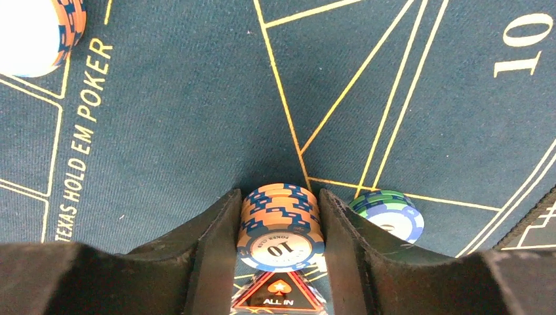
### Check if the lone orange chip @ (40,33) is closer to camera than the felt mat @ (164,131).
yep

